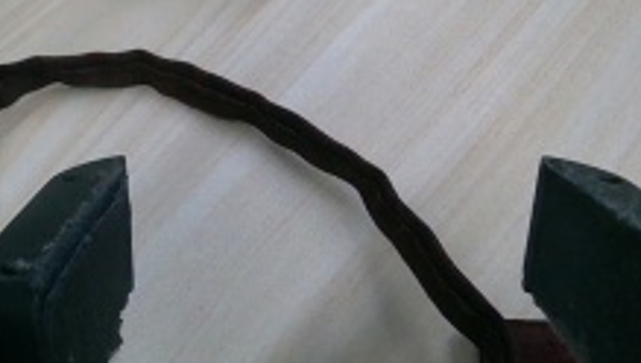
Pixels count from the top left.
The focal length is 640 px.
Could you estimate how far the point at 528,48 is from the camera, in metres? 0.185 m.
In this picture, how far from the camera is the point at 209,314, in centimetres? It's 15.3 cm away.
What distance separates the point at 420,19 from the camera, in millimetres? That's 189 mm.
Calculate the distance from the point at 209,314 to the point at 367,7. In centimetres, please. Looks like 10.1 cm.
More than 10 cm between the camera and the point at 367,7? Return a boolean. True
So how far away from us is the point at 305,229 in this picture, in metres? Around 0.162 m.
